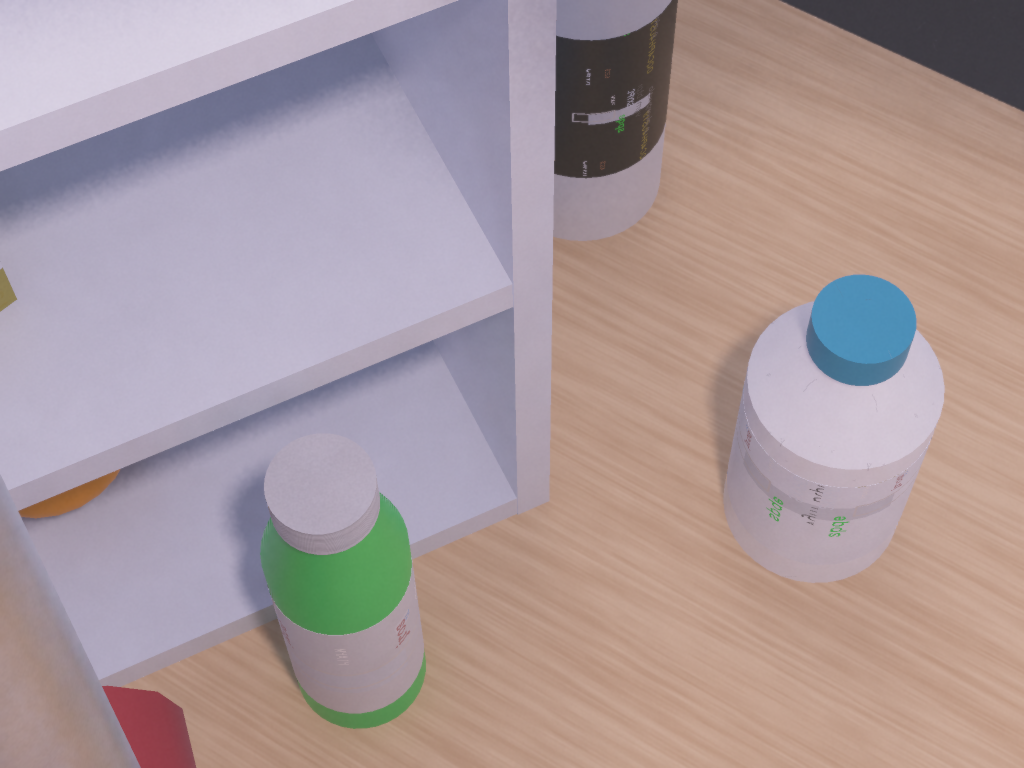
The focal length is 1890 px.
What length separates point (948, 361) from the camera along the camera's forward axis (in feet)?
2.22

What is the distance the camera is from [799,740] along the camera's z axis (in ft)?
1.99

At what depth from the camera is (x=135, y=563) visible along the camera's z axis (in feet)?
2.06

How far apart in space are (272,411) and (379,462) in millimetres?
43

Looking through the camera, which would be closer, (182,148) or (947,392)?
(182,148)

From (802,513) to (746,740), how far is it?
0.08m

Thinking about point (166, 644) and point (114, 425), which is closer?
point (114, 425)

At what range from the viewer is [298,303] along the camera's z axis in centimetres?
51.8

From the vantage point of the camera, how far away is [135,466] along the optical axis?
64.5 centimetres

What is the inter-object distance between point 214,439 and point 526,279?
17.4 centimetres

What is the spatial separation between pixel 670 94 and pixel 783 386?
20.8 centimetres

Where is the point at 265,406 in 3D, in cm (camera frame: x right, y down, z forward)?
(-6.7, 0.6, 51.4)

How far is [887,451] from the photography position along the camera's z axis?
0.56 metres

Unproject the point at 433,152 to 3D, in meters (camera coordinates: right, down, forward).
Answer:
(-0.022, -0.066, 0.542)

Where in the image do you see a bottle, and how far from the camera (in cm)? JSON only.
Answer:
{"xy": [832, 431], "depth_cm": 55.6}

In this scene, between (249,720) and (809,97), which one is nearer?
(249,720)

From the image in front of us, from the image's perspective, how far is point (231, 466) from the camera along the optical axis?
2.115 feet

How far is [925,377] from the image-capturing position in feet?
1.85
